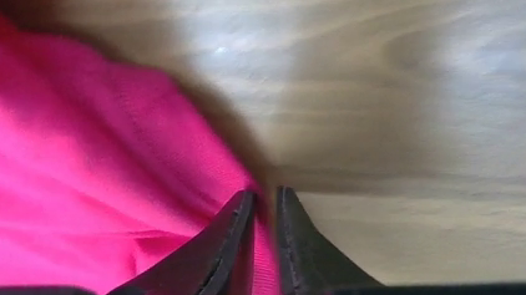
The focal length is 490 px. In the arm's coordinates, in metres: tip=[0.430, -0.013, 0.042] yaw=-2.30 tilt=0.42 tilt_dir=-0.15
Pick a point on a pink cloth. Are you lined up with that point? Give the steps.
Pink cloth: at (45, 163)
Where the gripper would land: (272, 181)
Offset right in the picture ≈ -0.063 m
Offset up in the picture ≈ 0.013 m
Picture right, in the arm's axes = (cos(yaw), sin(yaw)) = (cos(-2.30), sin(-2.30)) = (-0.666, -0.746)
Picture up, in the arm's axes = (-sin(yaw), cos(yaw)) = (0.746, -0.666)
Move = offset right × picture right + offset up × picture up = -0.063 × (-0.666, -0.746) + 0.013 × (0.746, -0.666) = (0.052, 0.038) m
New position = tip + move = (0.430, -0.013) + (0.052, 0.038) = (0.482, 0.025) m
Distance to move = √(0.052² + 0.038²) = 0.064 m
Lined up (within 0.02 m)? 0.064 ≥ 0.02, so no
